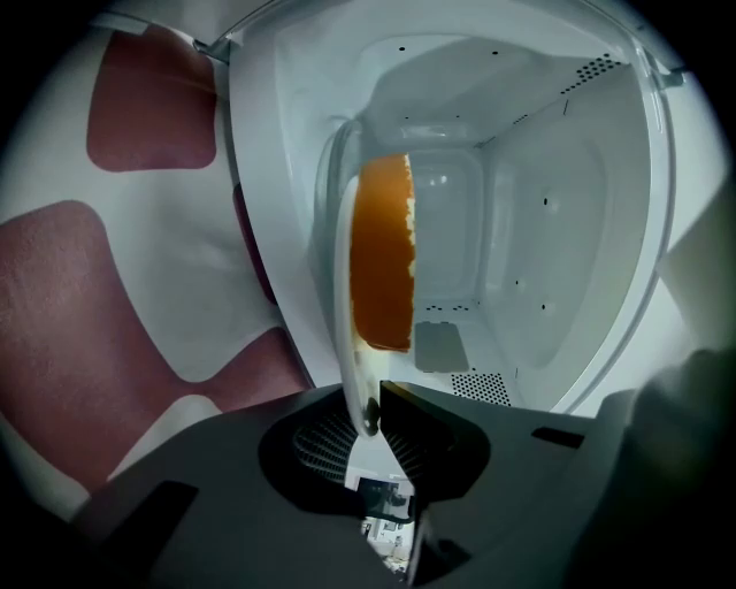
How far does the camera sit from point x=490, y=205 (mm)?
229
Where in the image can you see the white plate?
x=345, y=266
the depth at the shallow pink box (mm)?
no shallow pink box visible
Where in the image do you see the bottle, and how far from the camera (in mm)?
bottle not visible
